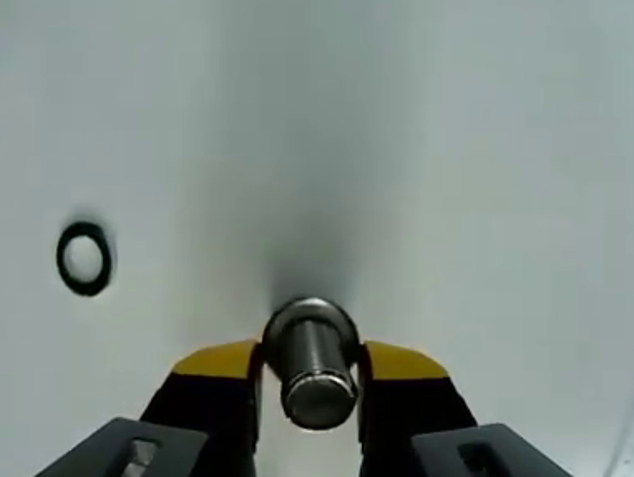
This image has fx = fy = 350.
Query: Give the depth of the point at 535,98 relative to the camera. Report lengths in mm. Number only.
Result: 153
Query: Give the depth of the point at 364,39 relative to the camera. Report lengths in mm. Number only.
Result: 147
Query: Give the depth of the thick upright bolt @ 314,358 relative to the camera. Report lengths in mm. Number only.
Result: 92
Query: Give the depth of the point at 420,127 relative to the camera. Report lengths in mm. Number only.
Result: 148
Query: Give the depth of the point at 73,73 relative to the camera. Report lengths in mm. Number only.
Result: 137
